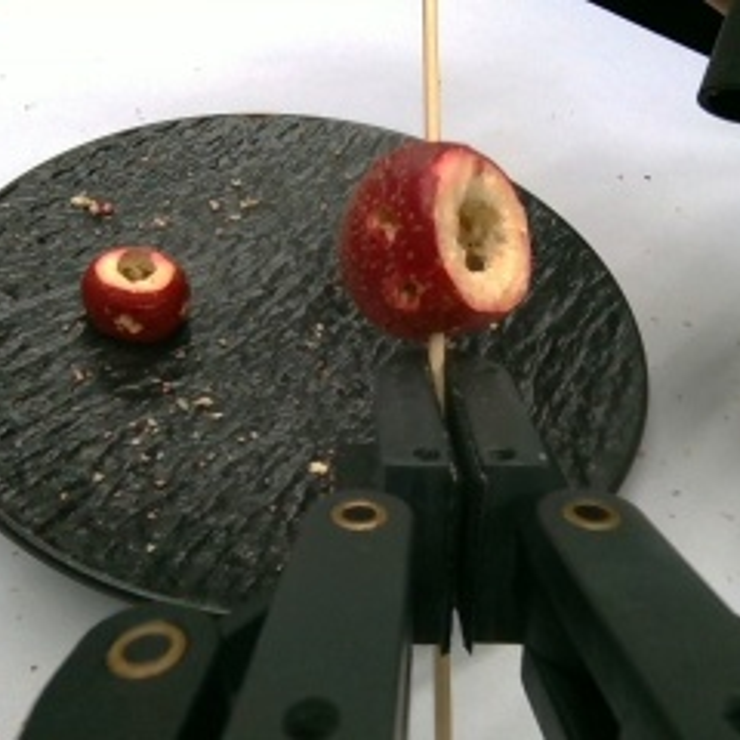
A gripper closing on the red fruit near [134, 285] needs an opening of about 2.8 cm.
